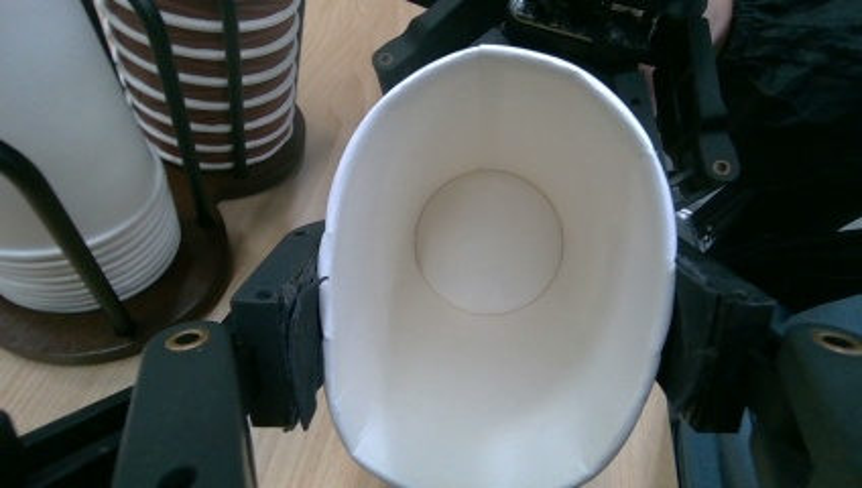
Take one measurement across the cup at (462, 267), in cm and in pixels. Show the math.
True size ≈ 6.5 cm
Endpoints: (318, 267), (673, 267)
Apparent size = 673 - 318 = 355 px
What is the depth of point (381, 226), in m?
0.10
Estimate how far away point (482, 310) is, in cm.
13.9
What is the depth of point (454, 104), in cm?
9.0
